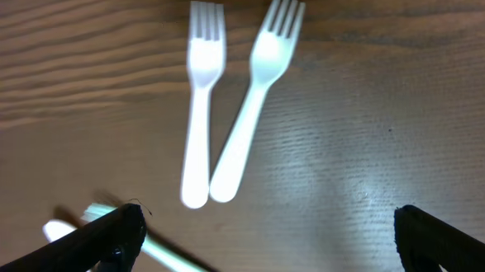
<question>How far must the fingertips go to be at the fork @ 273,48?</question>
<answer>About 122 millimetres.</answer>
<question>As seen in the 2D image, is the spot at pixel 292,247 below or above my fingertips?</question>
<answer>Below.</answer>
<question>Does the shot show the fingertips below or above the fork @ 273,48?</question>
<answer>Below.</answer>
